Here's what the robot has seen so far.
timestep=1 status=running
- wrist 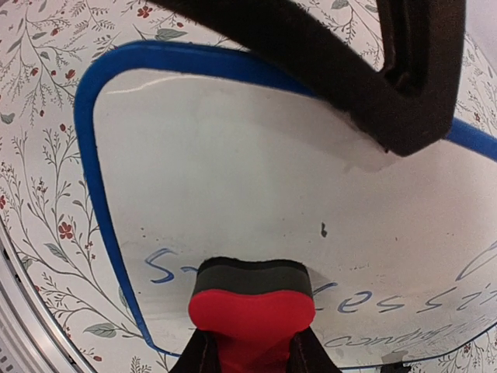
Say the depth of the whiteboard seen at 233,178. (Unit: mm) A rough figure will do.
approximately 64 mm
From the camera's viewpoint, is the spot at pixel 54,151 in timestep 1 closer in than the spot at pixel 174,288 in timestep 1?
no
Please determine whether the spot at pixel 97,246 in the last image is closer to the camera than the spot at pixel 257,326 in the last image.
no
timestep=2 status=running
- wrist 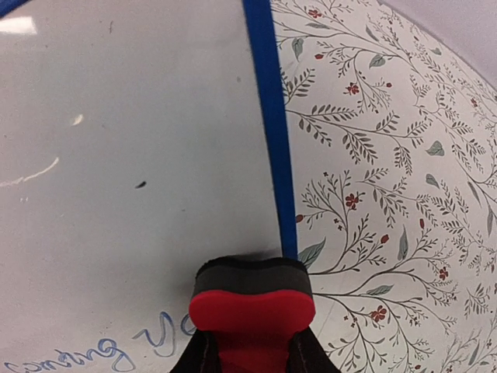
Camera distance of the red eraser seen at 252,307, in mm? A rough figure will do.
approximately 69 mm
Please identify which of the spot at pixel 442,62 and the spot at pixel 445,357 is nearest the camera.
the spot at pixel 445,357
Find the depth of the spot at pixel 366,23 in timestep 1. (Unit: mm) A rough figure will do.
approximately 265 mm
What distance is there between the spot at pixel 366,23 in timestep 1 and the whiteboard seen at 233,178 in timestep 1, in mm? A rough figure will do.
approximately 320 mm
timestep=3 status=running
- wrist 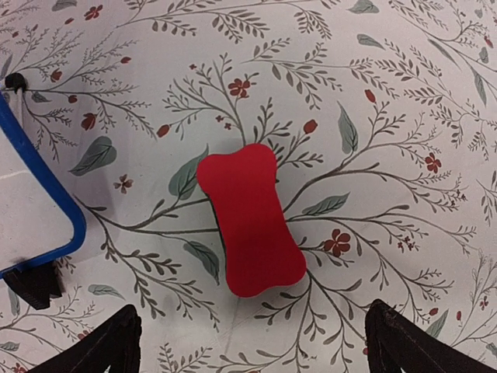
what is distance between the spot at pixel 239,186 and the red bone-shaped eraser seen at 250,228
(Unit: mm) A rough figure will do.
approximately 20 mm
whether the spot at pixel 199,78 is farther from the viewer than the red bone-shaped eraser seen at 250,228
yes
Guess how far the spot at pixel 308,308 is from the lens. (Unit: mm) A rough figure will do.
approximately 134 mm
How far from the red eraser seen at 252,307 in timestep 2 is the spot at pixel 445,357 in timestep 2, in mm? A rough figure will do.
approximately 297 mm
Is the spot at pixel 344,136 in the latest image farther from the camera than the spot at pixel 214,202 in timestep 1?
yes
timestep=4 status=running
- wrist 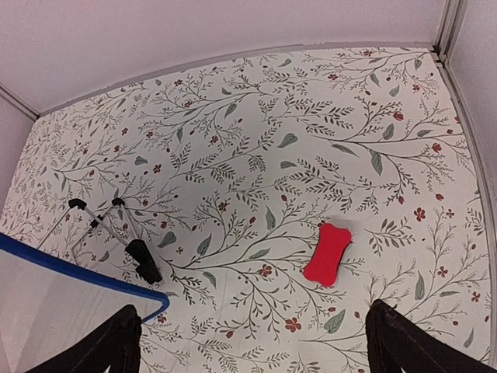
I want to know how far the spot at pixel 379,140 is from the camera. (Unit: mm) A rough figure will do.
approximately 337 mm
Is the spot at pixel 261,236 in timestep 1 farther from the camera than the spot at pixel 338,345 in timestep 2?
no
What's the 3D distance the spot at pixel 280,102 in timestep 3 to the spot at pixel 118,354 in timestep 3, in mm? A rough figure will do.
approximately 148 mm
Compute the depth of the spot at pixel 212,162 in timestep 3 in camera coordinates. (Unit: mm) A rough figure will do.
approximately 123 mm
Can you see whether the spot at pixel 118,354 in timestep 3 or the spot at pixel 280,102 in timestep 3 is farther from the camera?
the spot at pixel 280,102 in timestep 3
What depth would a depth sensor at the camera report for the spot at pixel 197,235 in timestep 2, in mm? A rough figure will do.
approximately 68 mm
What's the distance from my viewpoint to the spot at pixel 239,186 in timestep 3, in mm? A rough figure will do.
approximately 122 mm
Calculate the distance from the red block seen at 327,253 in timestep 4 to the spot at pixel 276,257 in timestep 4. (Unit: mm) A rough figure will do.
approximately 66 mm
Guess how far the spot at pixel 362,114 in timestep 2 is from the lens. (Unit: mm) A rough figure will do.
approximately 234 mm
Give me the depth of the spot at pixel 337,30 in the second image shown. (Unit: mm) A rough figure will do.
approximately 254 mm
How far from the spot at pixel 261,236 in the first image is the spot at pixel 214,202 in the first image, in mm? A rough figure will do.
approximately 18 mm
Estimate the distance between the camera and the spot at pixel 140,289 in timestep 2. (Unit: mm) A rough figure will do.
approximately 73 mm
